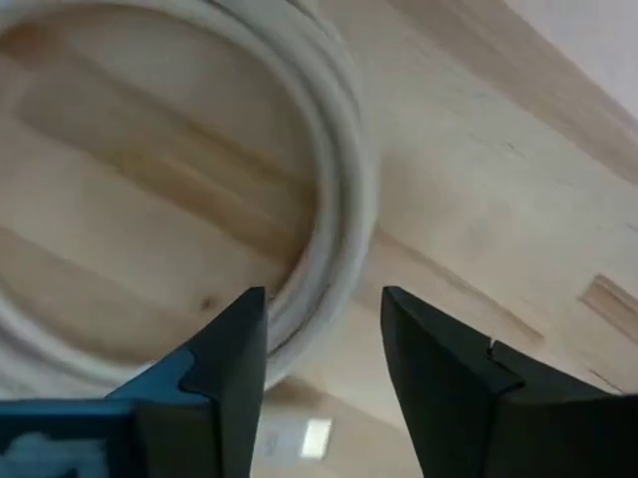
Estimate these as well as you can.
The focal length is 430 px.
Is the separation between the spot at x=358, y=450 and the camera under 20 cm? yes
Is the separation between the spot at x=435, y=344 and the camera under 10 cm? yes
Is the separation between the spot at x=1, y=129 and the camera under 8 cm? no
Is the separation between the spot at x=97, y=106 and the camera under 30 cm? yes
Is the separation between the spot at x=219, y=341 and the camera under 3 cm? no
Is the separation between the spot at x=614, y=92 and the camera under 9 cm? no
